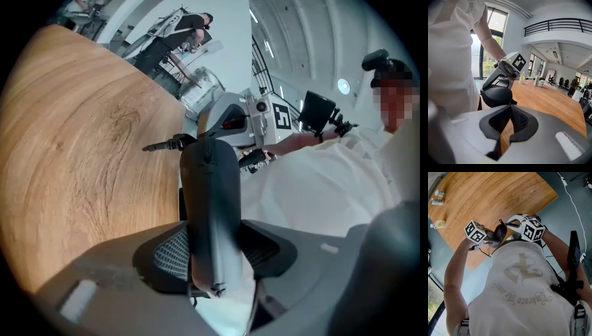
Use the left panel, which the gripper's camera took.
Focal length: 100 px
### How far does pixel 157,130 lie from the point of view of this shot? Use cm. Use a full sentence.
Seen from the camera, pixel 157,130 lies at a depth of 25.4 cm.

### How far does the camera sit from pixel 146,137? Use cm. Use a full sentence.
In camera coordinates, pixel 146,137 has a depth of 21.6 cm.

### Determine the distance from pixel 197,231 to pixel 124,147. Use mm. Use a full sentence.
The vector from pixel 197,231 to pixel 124,147 has a length of 215 mm.

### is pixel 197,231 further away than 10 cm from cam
No.

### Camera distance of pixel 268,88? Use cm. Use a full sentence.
Pixel 268,88 has a depth from the camera of 323.2 cm.

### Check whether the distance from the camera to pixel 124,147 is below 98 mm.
No.

